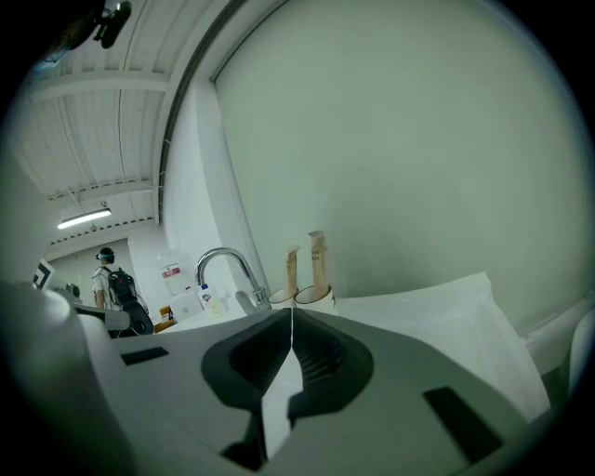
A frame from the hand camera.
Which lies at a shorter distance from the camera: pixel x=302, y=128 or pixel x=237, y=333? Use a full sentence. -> Checking pixel x=302, y=128 against pixel x=237, y=333, the one with less depth is pixel x=237, y=333.
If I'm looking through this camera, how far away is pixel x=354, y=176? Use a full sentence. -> The distance between the camera and pixel x=354, y=176 comes out to 36.0 centimetres.
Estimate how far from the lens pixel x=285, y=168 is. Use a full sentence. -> Along the camera's viewing axis, pixel x=285, y=168 is 49.1 centimetres out.
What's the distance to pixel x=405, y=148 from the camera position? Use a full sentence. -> The distance between the camera and pixel x=405, y=148 comes out to 26.4 centimetres.
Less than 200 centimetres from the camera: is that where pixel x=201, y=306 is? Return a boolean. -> true
